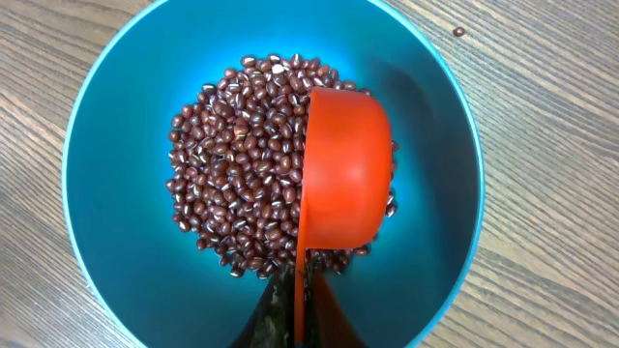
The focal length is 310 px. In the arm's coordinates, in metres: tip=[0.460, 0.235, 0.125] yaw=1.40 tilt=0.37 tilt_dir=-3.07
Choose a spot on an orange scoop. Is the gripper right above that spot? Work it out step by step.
Orange scoop: pixel (346, 162)
Where the gripper would land: (324, 209)
Gap right in the image ≈ 0.012 m
Gap up in the image ≈ 0.038 m
Image right, in the arm's axes = (cos(yaw), sin(yaw)) = (cos(1.40), sin(1.40)) = (0.170, 0.985)
Image up, in the arm's axes = (-sin(yaw), cos(yaw)) = (-0.985, 0.170)
Move = gap right × image right + gap up × image up = 0.012 × (0.170, 0.985) + 0.038 × (-0.985, 0.170) = (-0.035, 0.018) m
Goal = tip + move = (0.460, 0.235) + (-0.035, 0.018) = (0.425, 0.253) m
Length of the move = √((-0.035)² + 0.018²) = 0.039 m
Lined up (within 0.02 m)? 0.039 ≥ 0.02, so no
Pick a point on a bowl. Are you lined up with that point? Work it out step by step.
Bowl: pixel (172, 299)
Where the gripper would land: (324, 209)
Gap right in the image ≈ -0.071 m
Gap up in the image ≈ -0.032 m
Image right, in the arm's axes = (cos(yaw), sin(yaw)) = (cos(1.40), sin(1.40)) = (0.170, 0.985)
Image up, in the arm's axes = (-sin(yaw), cos(yaw)) = (-0.985, 0.170)
Move = gap right × image right + gap up × image up = -0.071 × (0.170, 0.985) + (-0.032) × (-0.985, 0.170) = (0.019, -0.075) m
Goal = tip + move = (0.460, 0.235) + (0.019, -0.075) = (0.479, 0.160) m
Length of the move = √(0.019² + (-0.075)²) = 0.077 m
Lined up (within 0.02 m)? 0.077 ≥ 0.02, so no
